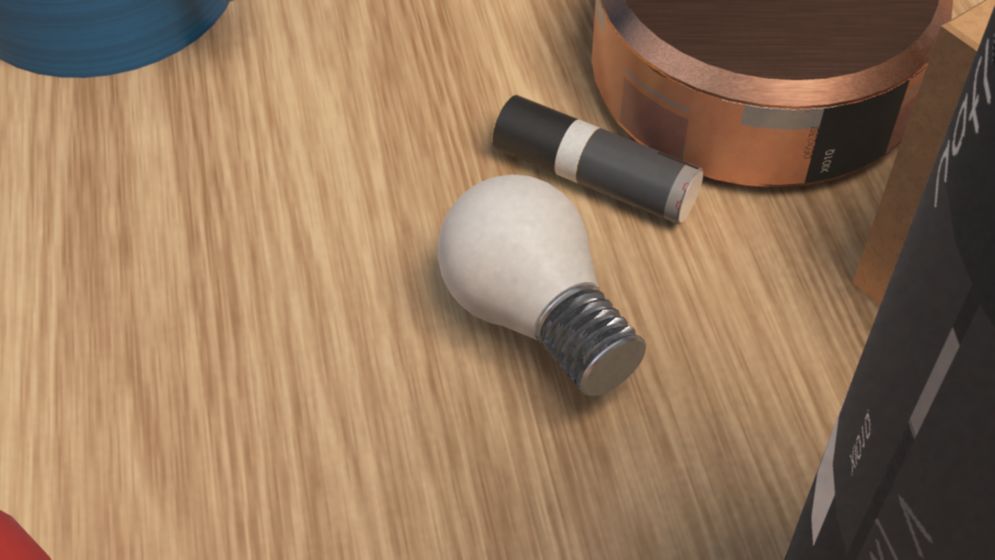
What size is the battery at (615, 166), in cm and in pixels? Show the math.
Physical size ≈ 5.1 cm
Edges: (497, 119), (695, 198)
Size in the image = √((695 − 497)² + (198 − 119)²) = 213 px
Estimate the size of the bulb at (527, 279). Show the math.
Physical size ≈ 5.1 cm
Edges: (479, 183), (586, 394)
Size in the image = √((586 − 479)² + (394 − 183)²) = 237 px
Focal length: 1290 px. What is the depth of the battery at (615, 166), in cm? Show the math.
Distance = focal length × physical size ÷ size in the image = 1290 × 5.1 ÷ 213 = 30.9 cm
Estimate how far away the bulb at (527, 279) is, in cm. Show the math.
Distance = focal length × physical size ÷ size in the image = 1290 × 5.1 ÷ 237 = 27.8 cm
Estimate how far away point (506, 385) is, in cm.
27.9
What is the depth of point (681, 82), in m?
0.29
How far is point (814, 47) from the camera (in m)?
0.29
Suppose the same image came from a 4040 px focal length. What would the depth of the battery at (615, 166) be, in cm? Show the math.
Distance = focal length × physical size ÷ size in the image = 4040 × 5.1 ÷ 213 = 96.7 cm
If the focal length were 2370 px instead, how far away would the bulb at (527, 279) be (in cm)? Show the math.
Distance = focal length × physical size ÷ size in the image = 2370 × 5.1 ÷ 237 = 51.0 cm
